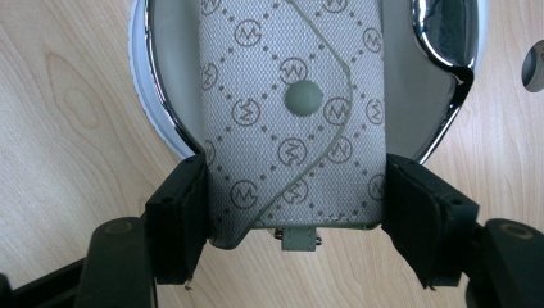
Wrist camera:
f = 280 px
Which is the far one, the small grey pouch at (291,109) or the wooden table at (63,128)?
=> wooden table
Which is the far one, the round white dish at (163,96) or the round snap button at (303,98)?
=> round white dish
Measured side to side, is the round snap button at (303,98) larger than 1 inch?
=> No.
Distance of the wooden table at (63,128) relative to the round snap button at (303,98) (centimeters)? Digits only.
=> 15.5
